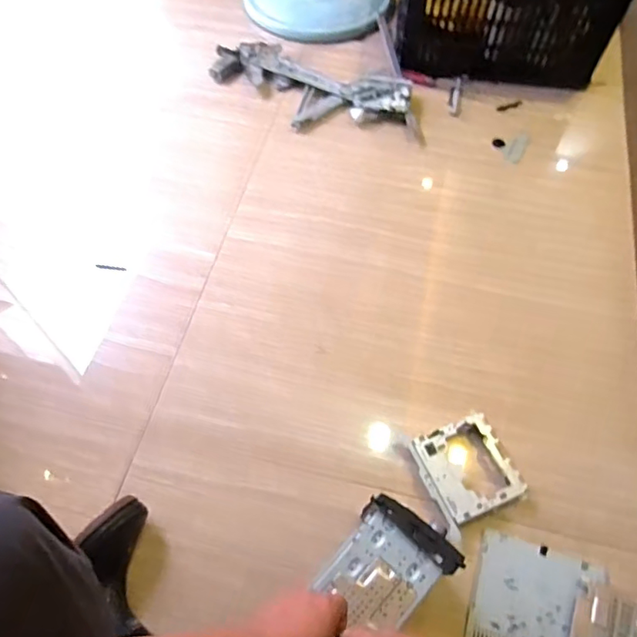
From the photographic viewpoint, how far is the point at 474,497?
2.661 ft

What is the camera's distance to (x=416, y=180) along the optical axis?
1.207 metres

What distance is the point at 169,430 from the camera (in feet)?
2.899

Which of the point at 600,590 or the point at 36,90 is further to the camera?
the point at 36,90

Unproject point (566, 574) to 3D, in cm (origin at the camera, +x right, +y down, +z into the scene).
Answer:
(36.2, 37.5, 78.0)

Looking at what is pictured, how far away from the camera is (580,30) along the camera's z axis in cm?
122.9

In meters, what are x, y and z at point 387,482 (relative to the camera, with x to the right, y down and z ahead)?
(0.108, 0.256, 0.834)

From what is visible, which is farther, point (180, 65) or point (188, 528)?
point (180, 65)

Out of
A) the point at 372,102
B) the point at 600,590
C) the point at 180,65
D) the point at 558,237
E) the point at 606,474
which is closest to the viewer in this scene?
the point at 600,590

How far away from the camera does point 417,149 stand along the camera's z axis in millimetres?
1252

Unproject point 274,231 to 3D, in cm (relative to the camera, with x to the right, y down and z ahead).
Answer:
(-8.8, -17.5, 109.9)

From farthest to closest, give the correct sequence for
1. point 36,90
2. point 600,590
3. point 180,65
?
point 180,65 > point 36,90 > point 600,590

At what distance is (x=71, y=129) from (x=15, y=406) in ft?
2.897

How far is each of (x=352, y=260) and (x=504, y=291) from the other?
0.303 metres

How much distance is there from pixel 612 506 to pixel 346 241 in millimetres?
663

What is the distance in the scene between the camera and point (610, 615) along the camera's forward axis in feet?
2.486

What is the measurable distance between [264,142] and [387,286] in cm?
45.9

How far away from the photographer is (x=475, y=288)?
3.501 ft

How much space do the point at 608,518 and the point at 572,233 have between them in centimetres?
56.5

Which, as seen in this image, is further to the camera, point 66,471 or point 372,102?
point 372,102

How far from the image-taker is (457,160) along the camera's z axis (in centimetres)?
123.4

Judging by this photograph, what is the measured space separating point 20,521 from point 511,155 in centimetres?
118.9

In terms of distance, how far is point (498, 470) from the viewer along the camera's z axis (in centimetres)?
84.2
